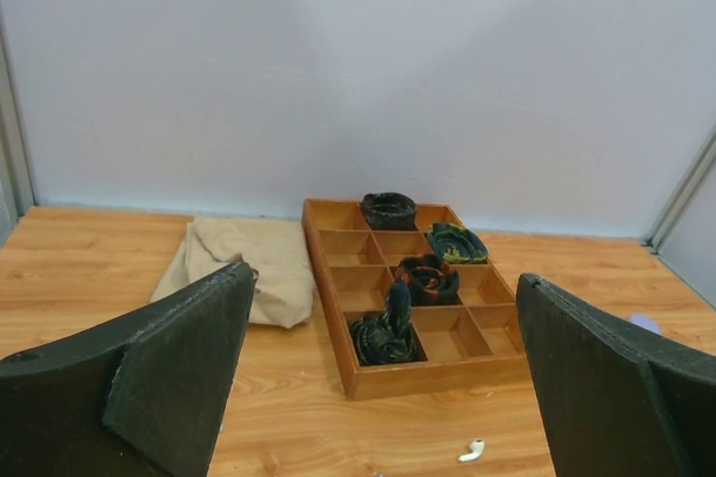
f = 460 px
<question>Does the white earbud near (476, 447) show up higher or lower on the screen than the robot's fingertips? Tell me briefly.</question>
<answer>The white earbud near (476, 447) is lower in the picture.</answer>
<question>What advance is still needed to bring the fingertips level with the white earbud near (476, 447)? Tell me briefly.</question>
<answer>The approach-axis offset between the TCP and the white earbud near (476, 447) is 4.5cm.</answer>
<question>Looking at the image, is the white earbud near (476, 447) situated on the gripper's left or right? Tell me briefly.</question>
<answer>The white earbud near (476, 447) is positioned to the gripper's right.</answer>
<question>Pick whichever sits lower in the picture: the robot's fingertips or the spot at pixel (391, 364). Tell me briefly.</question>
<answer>The spot at pixel (391, 364) is lower in the picture.</answer>
